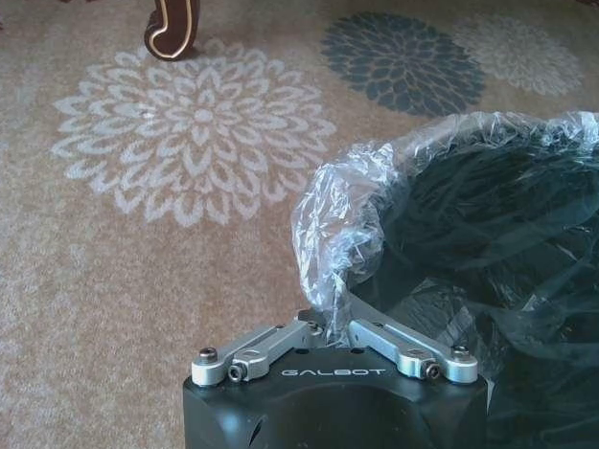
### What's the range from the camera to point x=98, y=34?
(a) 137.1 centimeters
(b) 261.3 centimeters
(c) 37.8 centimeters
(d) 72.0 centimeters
d

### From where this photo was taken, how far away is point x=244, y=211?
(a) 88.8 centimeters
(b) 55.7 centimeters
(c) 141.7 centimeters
b

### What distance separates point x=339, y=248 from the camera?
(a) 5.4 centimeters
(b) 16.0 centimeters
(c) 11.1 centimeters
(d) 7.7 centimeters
b

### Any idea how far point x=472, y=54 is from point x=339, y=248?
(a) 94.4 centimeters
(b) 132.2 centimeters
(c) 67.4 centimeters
a

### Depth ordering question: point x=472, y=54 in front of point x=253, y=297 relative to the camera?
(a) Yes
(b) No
b

